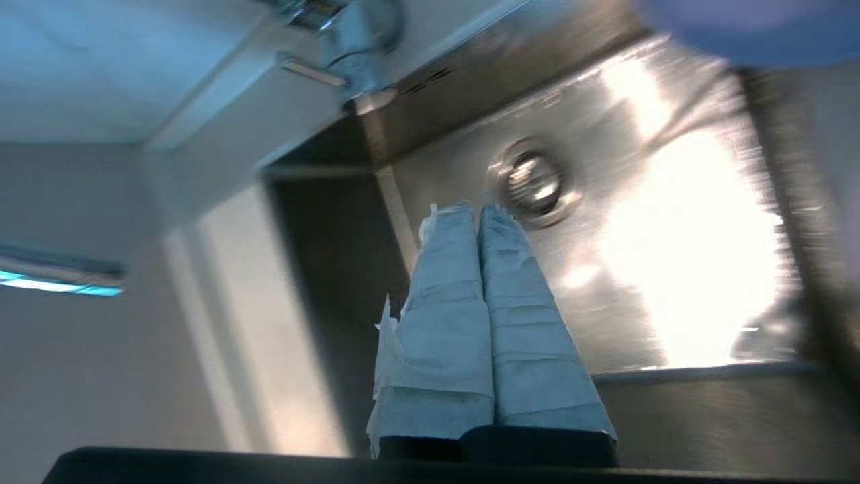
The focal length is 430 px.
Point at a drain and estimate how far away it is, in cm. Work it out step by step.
Position in the image: (539, 183)
Endpoints: (511, 146), (564, 217)
Span in the image = √((564 - 511)² + (217 - 146)²) = 89 px
Physical span ≈ 11.7 cm
Depth = focal length × physical span / span in the image = 430 × 11.7 / 89 = 56.5 cm
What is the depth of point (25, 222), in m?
0.48
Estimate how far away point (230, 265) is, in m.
0.60
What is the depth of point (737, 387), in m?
0.46
